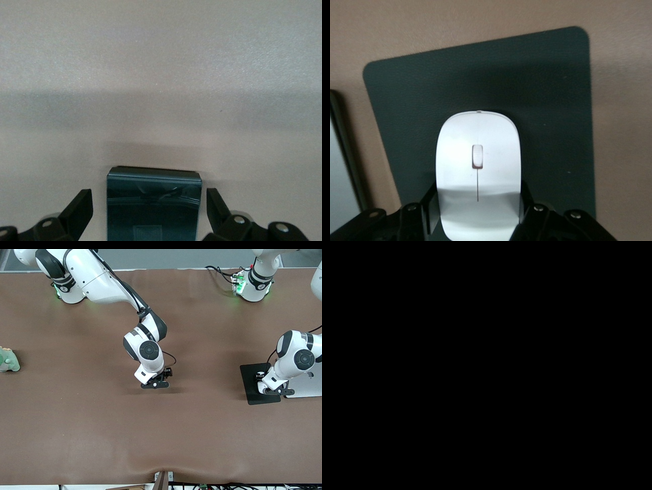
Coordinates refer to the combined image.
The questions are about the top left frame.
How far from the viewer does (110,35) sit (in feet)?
0.459

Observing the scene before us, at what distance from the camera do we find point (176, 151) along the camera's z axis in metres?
0.152

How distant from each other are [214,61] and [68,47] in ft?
0.352

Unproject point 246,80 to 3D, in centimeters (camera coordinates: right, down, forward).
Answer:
(6.2, -3.0, 14.2)

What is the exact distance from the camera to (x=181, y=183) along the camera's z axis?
139mm

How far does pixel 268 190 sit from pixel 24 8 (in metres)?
0.230

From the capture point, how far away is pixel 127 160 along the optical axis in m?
0.155

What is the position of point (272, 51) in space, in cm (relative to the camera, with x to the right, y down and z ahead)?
(7.9, -5.0, 13.8)

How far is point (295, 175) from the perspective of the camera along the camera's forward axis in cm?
15.2

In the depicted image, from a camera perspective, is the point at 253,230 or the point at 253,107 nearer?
the point at 253,230

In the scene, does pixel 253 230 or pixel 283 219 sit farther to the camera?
pixel 283 219

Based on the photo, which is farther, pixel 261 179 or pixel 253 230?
pixel 261 179

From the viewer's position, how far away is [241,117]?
14.6 cm

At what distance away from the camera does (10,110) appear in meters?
0.151

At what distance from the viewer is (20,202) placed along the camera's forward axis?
0.164m

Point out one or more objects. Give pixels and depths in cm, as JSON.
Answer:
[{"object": "black phone", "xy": [153, 211], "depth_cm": 14.1}]

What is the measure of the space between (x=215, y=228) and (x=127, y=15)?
0.157 metres

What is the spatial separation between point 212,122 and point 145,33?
8.1 centimetres
